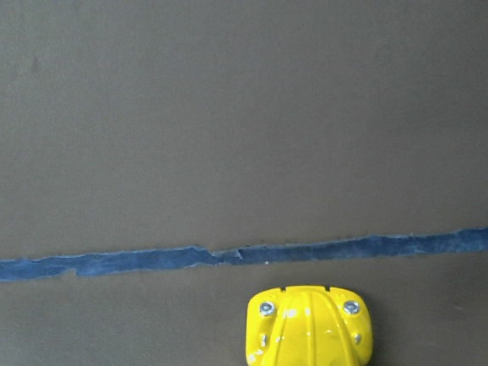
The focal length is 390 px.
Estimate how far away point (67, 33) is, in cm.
15.0
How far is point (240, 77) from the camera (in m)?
0.152
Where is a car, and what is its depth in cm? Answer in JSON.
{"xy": [307, 334], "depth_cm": 14.2}
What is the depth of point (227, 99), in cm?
15.3
